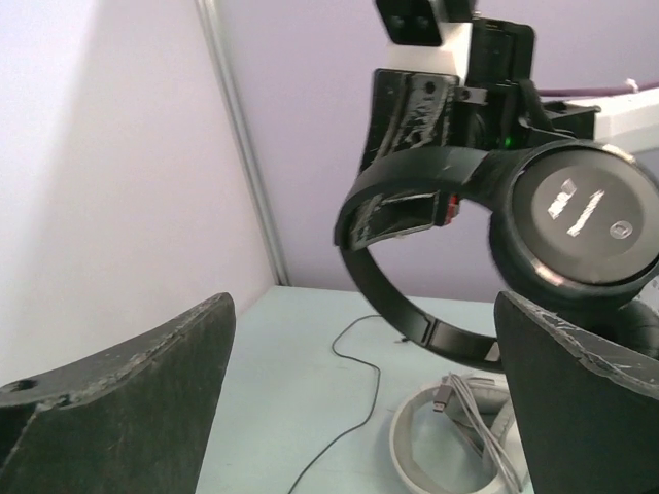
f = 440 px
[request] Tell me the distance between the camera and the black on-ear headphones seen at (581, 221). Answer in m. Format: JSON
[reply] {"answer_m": 0.157}
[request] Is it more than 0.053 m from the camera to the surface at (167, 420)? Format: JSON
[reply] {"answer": true}
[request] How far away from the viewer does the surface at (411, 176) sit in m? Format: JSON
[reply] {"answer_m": 0.196}
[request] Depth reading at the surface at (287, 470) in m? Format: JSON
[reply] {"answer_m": 0.620}
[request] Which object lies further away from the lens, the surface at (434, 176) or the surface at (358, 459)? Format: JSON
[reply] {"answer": "surface at (358, 459)"}
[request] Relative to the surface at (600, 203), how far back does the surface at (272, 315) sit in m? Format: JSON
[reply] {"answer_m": 0.837}
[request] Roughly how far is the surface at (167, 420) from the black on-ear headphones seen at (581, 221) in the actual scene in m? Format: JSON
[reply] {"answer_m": 0.149}
